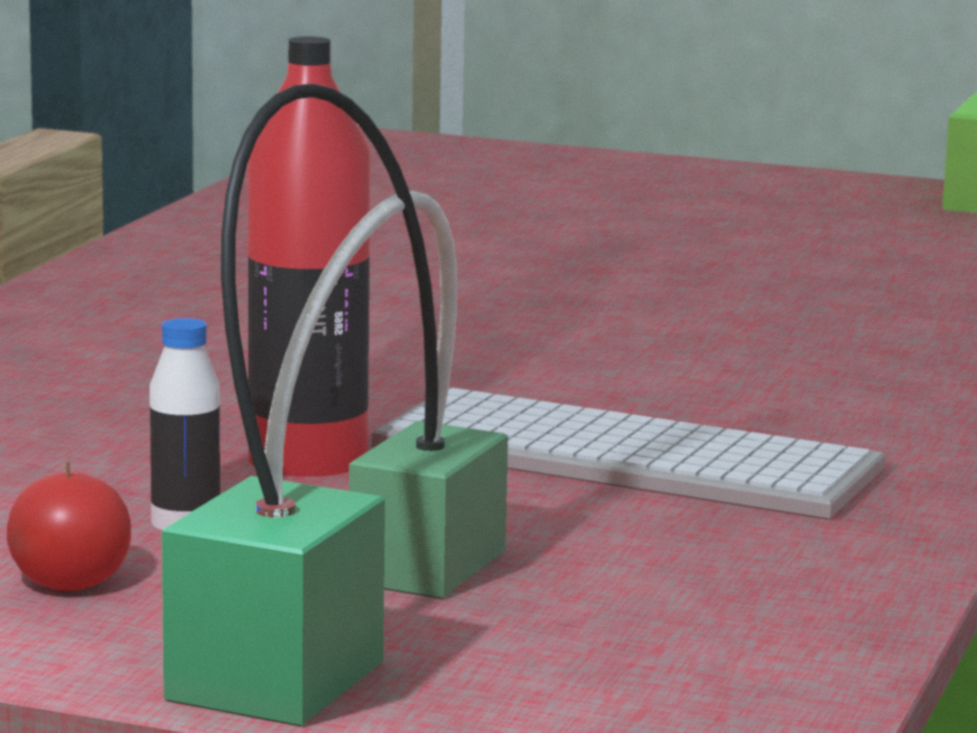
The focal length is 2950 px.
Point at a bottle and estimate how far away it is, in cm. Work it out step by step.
Location: (183, 425)
Edges: (150, 424), (219, 424)
Apparent size = 219 - 150 = 69 px
True size ≈ 4.7 cm
Distance = focal length · true size / apparent size = 2950 · 4.7 / 69 = 200.9 cm
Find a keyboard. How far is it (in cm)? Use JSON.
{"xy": [661, 453], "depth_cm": 215.1}
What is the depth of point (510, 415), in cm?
223.3
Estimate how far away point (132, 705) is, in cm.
171.9
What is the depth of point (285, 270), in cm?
209.5
